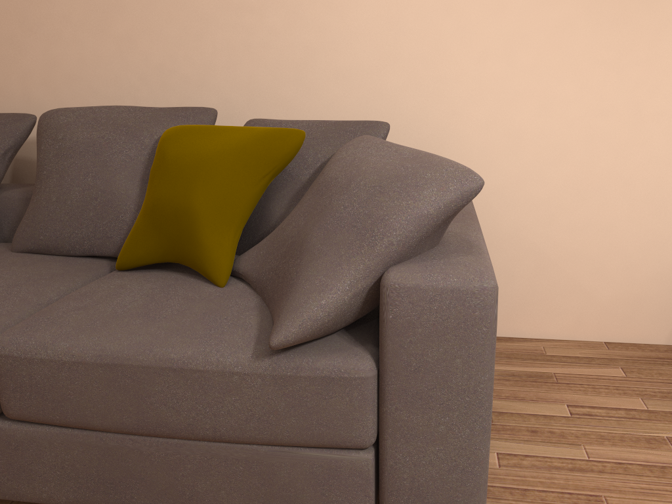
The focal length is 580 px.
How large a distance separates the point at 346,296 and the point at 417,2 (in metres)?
1.64

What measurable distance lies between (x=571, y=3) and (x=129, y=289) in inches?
79.9

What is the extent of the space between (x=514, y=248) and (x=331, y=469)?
1581mm

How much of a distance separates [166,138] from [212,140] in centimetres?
21

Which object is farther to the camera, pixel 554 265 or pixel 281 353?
pixel 554 265

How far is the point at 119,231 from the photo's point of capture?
83.9 inches

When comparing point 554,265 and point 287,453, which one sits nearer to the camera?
point 287,453

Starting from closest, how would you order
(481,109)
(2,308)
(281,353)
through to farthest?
(281,353) → (2,308) → (481,109)

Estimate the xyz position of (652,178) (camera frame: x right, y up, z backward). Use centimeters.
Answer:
(135, 32, -249)

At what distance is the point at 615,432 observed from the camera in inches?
78.8

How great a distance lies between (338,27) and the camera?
254cm

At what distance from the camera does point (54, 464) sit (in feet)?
5.17

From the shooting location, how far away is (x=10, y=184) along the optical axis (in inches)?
106

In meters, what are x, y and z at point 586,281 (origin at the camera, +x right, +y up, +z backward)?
(1.14, -0.13, -2.65)

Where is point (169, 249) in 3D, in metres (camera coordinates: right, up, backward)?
(-0.54, 0.01, -1.90)

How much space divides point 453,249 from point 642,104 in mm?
1480

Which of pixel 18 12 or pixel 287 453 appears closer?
pixel 287 453

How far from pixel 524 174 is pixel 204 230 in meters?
1.49

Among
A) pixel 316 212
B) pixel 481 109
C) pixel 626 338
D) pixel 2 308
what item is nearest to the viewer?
pixel 316 212

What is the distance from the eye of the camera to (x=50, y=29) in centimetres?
275

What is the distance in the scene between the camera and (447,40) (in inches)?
97.4

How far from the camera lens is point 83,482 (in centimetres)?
158

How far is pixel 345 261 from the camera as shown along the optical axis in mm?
1353
